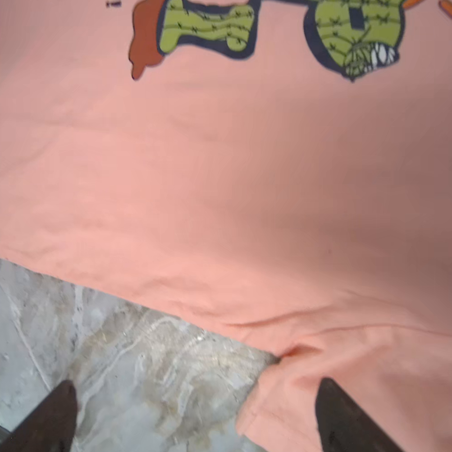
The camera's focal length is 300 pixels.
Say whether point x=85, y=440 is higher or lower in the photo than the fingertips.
Lower.

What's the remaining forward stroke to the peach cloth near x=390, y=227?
7.6 cm.

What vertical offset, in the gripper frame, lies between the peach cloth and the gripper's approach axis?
1.4 cm up.

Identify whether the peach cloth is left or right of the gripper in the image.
Right.

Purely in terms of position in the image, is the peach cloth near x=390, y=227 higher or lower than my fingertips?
Higher.

